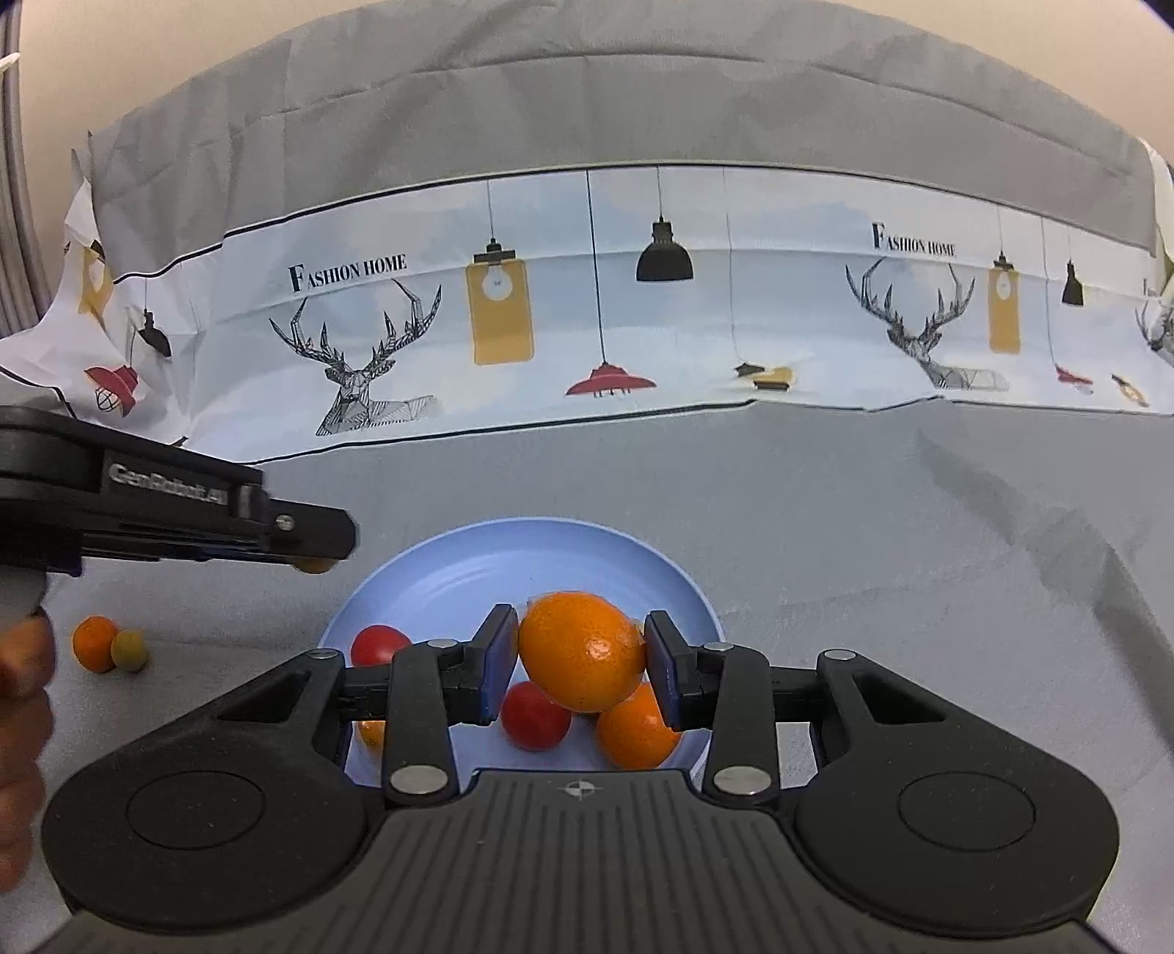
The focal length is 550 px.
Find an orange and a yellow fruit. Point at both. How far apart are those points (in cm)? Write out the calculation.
Orange: pixel (580, 647), depth ≈ 12.6 cm
Yellow fruit: pixel (128, 650), depth ≈ 24.6 cm
Difference across the image ≈ 29.1 cm
Depth difference = 24.6 - 12.6 = 12.0 cm
Total distance = √(difference across the image² + depth difference²) = √(29.1² + 12.0²) = 31.5 cm
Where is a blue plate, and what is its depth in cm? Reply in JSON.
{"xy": [442, 584], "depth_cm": 30.6}
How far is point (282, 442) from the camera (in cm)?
45.8
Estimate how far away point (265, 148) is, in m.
0.42
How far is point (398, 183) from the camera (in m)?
0.47
